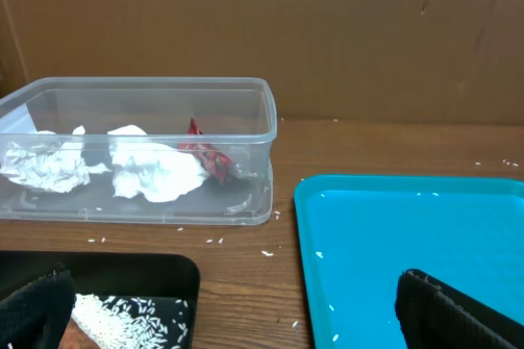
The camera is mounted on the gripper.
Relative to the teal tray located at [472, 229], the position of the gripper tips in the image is lower.
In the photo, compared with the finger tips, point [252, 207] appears higher.
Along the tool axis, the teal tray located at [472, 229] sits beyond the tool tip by 21 centimeters.
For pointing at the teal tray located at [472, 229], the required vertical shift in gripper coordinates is down.
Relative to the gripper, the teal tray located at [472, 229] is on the right.
